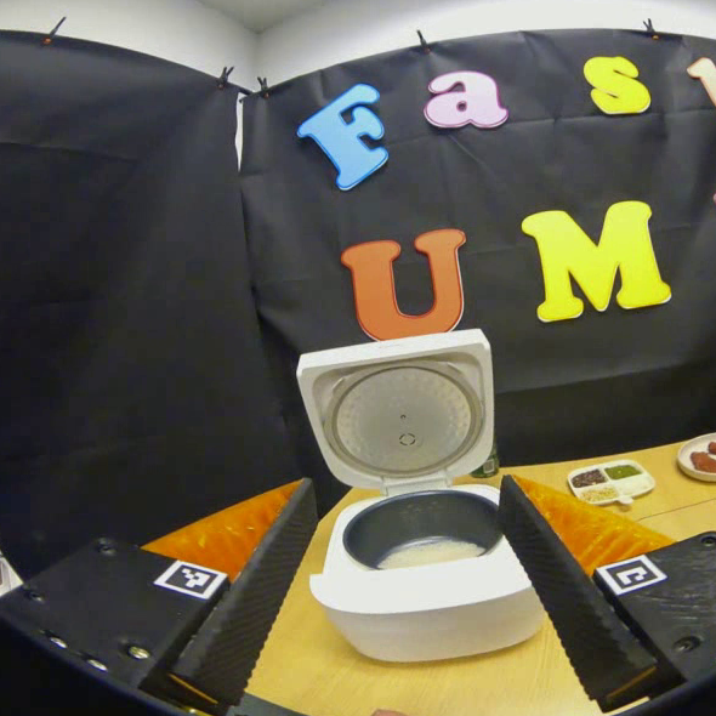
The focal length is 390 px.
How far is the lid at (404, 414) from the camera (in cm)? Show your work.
Actual size ≈ 22.3 cm
Edges: (312, 427), (491, 403)
Size in the image = √((491 − 312)² + (427 − 403)²) = 181 px
Distance from the camera = focal length × actual size / size in the image = 390 × 22.3 / 181 = 48.0 cm
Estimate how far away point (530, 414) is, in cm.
84.8
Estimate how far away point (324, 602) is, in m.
0.212
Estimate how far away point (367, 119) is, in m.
0.908
